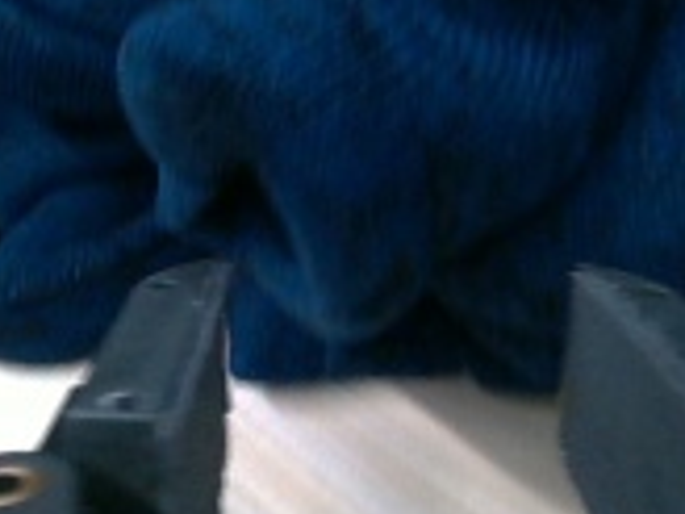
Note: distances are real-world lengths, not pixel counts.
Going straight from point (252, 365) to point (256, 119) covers 65 millimetres.
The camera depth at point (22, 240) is 203 millimetres.
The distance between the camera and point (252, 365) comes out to 183 millimetres.
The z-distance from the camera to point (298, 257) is 148 millimetres.
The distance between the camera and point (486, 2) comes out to 127 millimetres.
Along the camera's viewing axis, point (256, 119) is 134 millimetres out.
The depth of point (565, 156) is 135 millimetres.
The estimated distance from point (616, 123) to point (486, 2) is 28 millimetres.
